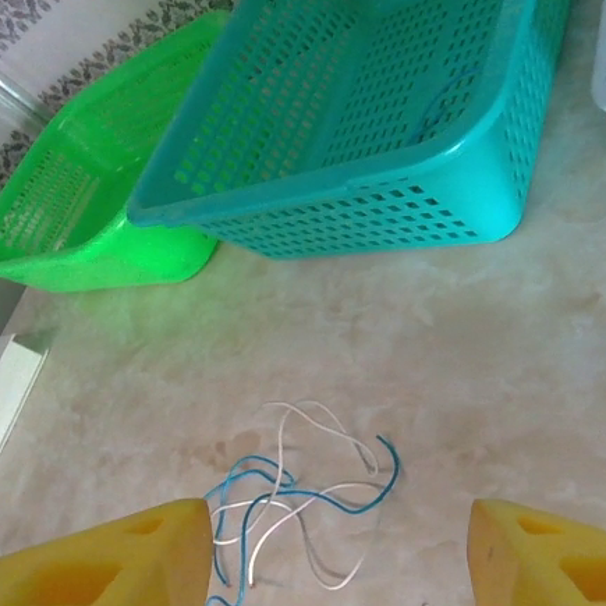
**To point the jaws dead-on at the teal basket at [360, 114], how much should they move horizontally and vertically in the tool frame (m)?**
right 0.019 m; up 0.029 m

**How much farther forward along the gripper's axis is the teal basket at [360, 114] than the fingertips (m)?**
0.395 m

